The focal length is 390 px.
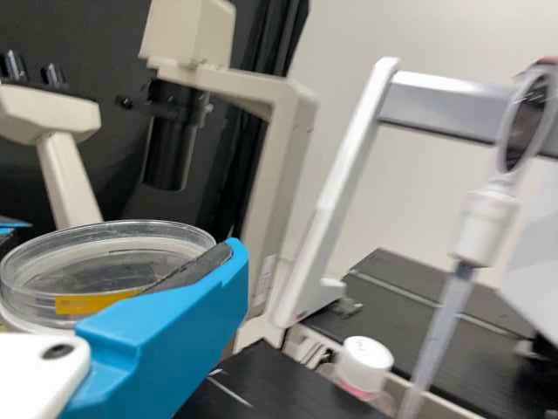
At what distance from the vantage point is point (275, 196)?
13.78 inches

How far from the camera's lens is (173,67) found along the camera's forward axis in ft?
1.23

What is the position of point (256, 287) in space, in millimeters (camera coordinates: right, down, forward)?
(-21, 74, 369)

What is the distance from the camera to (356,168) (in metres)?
0.41

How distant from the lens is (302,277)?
1.272ft

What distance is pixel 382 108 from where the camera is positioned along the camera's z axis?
1.305 ft

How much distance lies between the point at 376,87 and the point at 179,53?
0.633 ft

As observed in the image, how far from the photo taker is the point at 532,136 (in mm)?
301

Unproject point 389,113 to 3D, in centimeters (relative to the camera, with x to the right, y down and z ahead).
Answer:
(11.1, -9.6, 39.4)

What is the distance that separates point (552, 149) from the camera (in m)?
0.31

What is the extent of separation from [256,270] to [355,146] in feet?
0.52

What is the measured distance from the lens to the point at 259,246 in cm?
35.9

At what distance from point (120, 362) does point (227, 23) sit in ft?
1.24

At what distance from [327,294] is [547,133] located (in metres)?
0.27
